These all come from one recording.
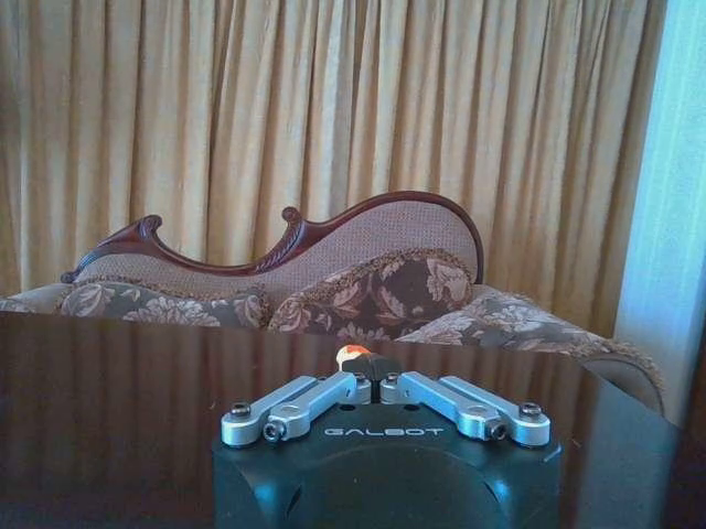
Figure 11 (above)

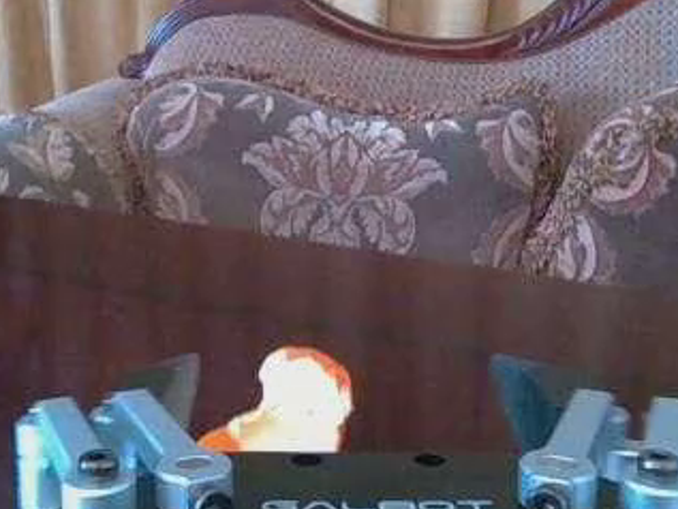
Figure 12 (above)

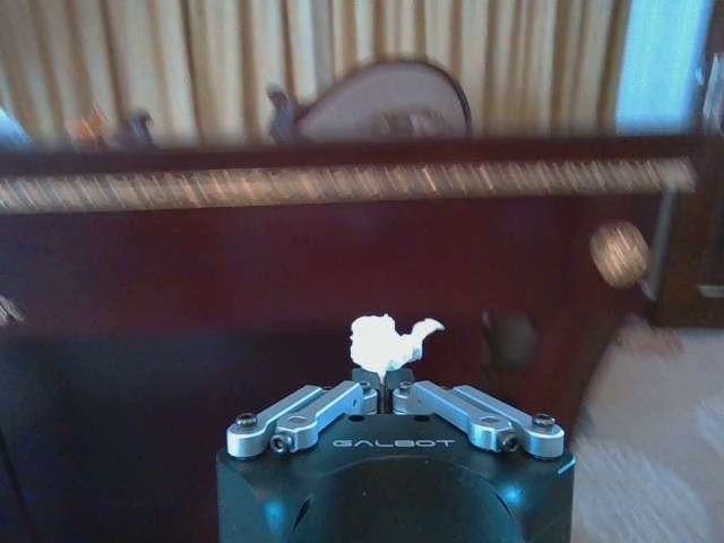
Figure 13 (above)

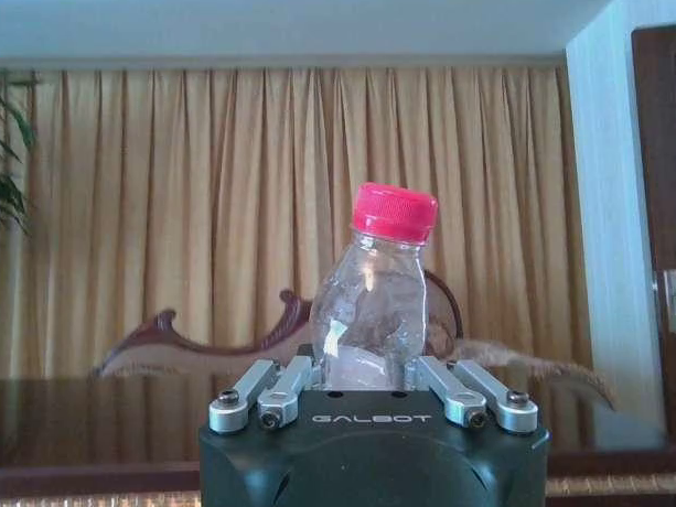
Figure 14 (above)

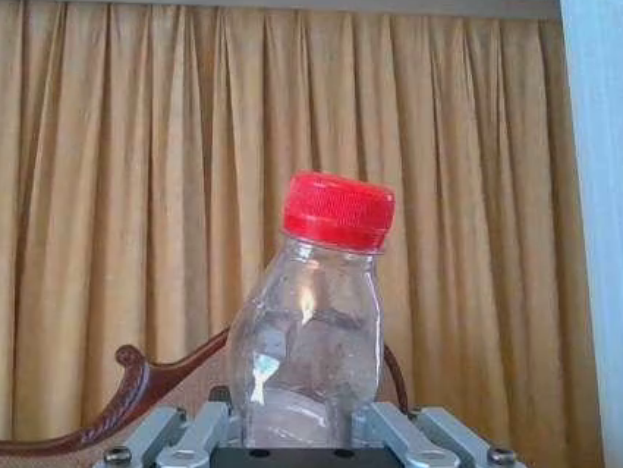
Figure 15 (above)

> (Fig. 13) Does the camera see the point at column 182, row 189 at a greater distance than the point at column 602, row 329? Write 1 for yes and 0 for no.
0
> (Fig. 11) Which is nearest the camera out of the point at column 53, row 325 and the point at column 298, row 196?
The point at column 53, row 325.
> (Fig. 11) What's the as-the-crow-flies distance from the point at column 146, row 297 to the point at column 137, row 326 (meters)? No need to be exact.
1.0 meters.
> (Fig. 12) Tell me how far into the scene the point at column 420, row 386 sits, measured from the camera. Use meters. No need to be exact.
0.3 meters.
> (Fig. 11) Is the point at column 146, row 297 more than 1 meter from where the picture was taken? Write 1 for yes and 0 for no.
1
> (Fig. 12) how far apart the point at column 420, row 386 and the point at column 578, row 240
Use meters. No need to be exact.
1.0 meters.
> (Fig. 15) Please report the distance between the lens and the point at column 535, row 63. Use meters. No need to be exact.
2.7 meters.
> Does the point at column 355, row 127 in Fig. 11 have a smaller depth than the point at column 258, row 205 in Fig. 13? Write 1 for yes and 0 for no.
0
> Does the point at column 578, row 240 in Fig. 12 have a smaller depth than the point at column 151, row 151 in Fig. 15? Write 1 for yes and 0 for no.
1
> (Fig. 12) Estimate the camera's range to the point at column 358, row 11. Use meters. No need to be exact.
2.0 meters.
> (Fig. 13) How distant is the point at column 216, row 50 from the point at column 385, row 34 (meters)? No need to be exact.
0.9 meters.
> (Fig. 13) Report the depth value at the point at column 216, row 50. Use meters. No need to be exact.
2.2 meters.
